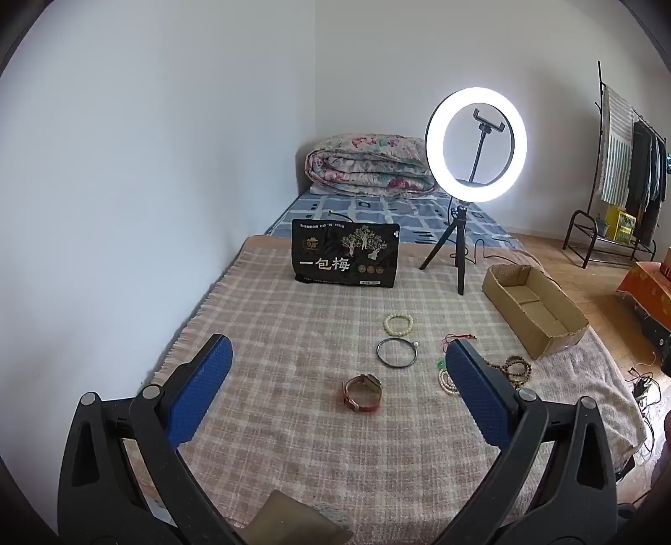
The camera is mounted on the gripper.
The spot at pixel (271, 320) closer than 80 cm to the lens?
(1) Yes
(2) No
(1) Yes
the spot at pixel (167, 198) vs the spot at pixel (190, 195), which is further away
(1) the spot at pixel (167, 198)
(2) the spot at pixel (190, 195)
(2) the spot at pixel (190, 195)
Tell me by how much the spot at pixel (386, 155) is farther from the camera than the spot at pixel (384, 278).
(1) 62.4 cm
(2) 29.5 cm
(1) 62.4 cm
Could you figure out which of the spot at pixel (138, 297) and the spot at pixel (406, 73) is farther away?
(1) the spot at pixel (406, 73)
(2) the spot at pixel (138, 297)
(1) the spot at pixel (406, 73)
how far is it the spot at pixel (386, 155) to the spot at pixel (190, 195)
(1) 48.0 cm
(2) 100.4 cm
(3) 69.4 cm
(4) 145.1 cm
(2) 100.4 cm
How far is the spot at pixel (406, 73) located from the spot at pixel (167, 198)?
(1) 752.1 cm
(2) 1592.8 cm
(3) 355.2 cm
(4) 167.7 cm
(4) 167.7 cm
